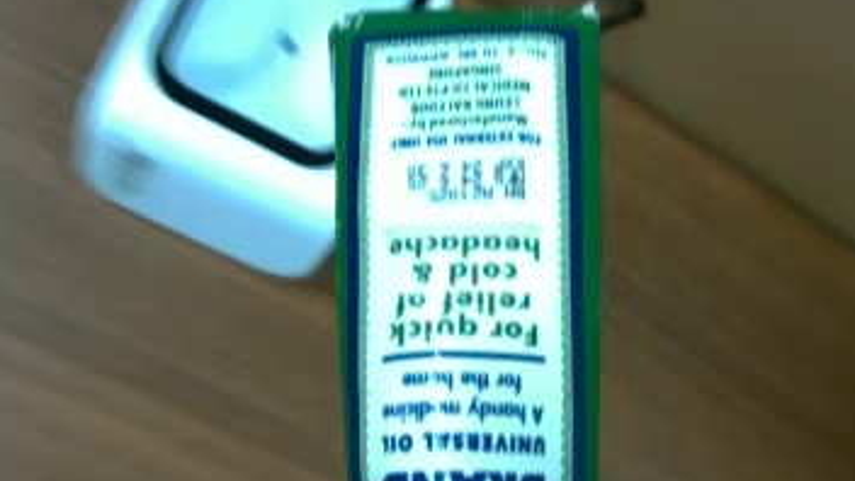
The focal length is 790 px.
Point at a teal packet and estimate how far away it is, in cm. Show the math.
Position in the image: (470, 112)
Edges: (343, 358), (598, 358)
Apparent size = 598 - 343 = 255 px
True size ≈ 2.5 cm
Distance = focal length × true size / apparent size = 790 × 2.5 / 255 = 7.7 cm
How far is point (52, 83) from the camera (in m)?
0.301
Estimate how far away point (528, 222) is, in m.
0.078
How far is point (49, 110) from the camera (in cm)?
29.9
